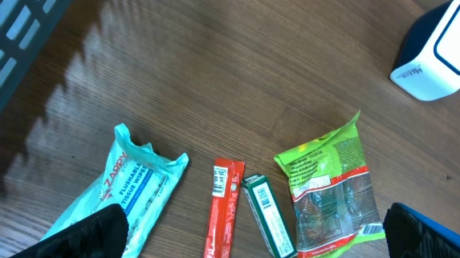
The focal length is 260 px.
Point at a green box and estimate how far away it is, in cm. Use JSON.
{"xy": [259, 195], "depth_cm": 27.8}
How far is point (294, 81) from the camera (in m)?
0.346
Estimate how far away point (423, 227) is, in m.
0.074
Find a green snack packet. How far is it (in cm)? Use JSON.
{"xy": [323, 166], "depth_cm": 30.3}
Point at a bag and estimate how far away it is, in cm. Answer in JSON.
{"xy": [136, 183], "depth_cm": 24.1}
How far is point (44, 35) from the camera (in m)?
0.242
